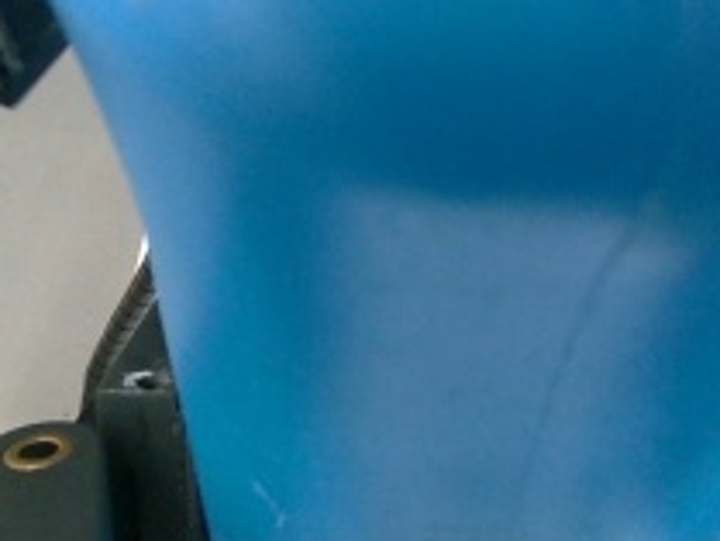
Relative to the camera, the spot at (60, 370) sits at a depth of 109.6 centimeters.
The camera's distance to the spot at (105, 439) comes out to 7.5 centimeters.
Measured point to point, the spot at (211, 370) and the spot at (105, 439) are 2.2 centimeters apart.
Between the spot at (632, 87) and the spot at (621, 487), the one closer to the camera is the spot at (632, 87).
